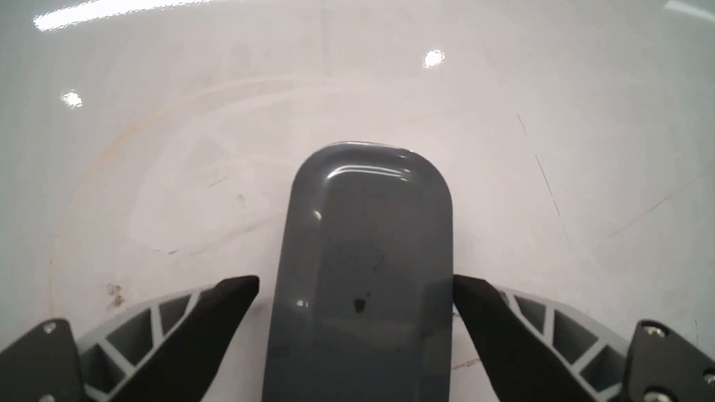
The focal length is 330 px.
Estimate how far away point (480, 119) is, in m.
0.163
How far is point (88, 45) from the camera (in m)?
0.148
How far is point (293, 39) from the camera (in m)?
0.163
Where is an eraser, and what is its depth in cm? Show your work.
Position in the image: (360, 327)
Edge pixels: (269, 326), (451, 342)
Span in pixels = sqrt((451 - 269)^2 + (342 - 326)^2) = 183 px
Physical span: about 5.5 cm
Distance from the camera = focal length * physical span / span in pixels = 330 * 5.5 / 183 = 9.9 cm
